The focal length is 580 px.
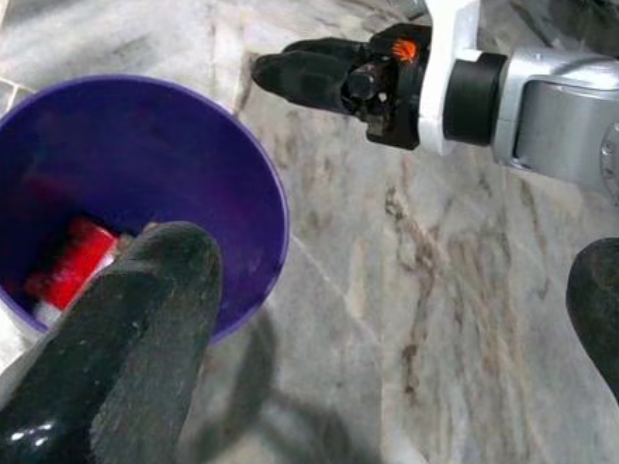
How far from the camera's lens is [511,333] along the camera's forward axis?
3.612 ft

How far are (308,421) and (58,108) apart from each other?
1.803 feet

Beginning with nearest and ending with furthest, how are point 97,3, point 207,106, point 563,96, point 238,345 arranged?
1. point 563,96
2. point 207,106
3. point 238,345
4. point 97,3

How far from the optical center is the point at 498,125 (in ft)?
0.877

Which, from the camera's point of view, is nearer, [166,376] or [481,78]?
[166,376]

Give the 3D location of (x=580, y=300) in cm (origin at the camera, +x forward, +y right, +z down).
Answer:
(9.6, 4.7, 1.2)

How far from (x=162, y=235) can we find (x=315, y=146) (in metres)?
0.979

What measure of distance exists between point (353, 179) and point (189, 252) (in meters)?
0.992

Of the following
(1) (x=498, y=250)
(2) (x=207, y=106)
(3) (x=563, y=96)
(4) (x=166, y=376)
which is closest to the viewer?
(4) (x=166, y=376)

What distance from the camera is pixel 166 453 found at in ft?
0.269

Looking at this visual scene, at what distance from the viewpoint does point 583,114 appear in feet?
0.785

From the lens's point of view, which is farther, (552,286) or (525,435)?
(552,286)

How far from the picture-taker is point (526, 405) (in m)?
1.043

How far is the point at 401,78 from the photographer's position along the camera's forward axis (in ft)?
0.936

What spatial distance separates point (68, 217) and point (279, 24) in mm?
626

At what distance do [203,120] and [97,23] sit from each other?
46.2 centimetres

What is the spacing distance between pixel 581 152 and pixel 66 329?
0.240 metres

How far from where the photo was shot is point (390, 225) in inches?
42.02

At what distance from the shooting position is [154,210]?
77.0 cm

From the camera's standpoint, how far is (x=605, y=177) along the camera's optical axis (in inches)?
9.57

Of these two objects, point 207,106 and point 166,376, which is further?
point 207,106

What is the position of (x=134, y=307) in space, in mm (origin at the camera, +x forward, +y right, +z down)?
(70, -21, 9)

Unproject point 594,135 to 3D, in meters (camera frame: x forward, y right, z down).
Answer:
(0.239, 0.126, -0.042)
